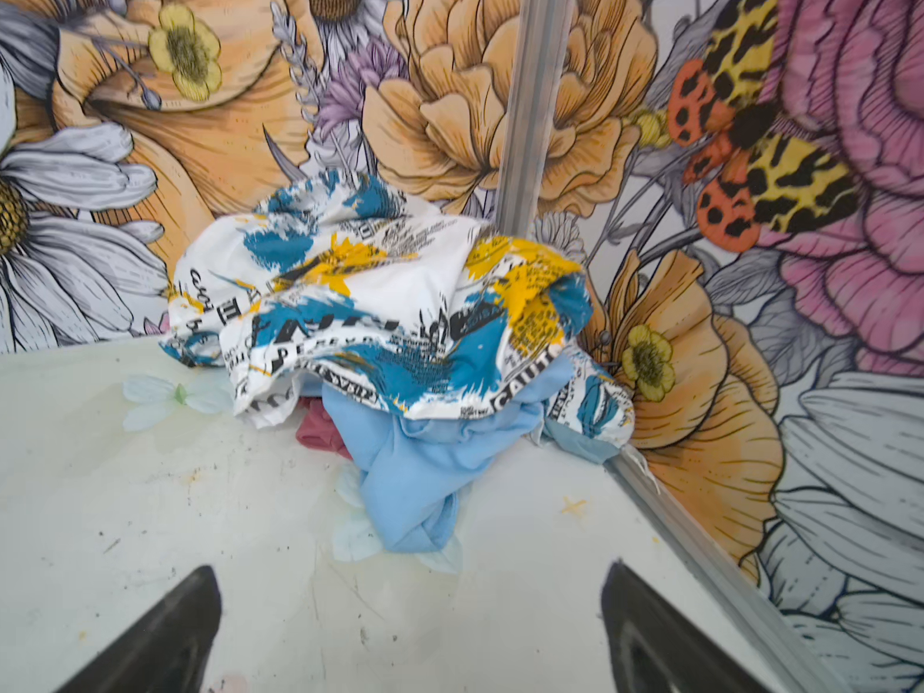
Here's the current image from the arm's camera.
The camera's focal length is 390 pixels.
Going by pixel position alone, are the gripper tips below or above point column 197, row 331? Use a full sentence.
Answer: In the frame, the gripper tips are below point column 197, row 331.
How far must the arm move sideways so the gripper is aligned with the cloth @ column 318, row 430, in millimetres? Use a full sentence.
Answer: Centering the tool tip on the cloth @ column 318, row 430 calls for a sideways translation of 66 millimetres to the left.
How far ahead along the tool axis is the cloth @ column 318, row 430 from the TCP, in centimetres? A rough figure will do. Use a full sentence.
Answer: Counting only the direction the gripper points, the cloth @ column 318, row 430 is ahead of the jaw tips by 18 centimetres.
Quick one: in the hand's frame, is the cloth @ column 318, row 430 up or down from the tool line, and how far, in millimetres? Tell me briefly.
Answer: Move the gripper 91 millimetres down.
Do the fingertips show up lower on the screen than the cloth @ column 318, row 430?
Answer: Yes.
